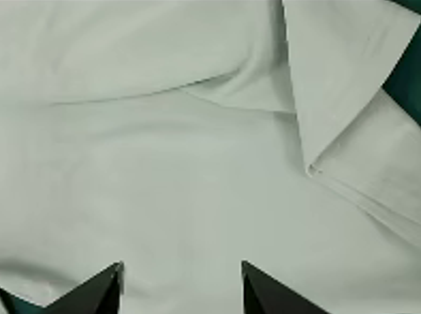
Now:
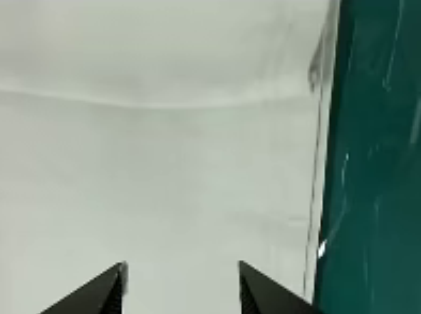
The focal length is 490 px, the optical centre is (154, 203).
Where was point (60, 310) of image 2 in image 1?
on the gripper
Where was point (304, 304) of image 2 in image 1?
on the gripper
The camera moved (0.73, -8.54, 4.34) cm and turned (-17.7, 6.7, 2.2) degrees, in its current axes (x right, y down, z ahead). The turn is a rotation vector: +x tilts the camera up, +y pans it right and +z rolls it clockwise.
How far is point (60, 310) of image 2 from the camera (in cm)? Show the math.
Same point in image 1: it moves with the camera, so can't triangulate
Estimated depth ≈ 12.5 cm
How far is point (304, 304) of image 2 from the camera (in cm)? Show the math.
Same point in image 1: it moves with the camera, so can't triangulate
Estimated depth ≈ 13.5 cm
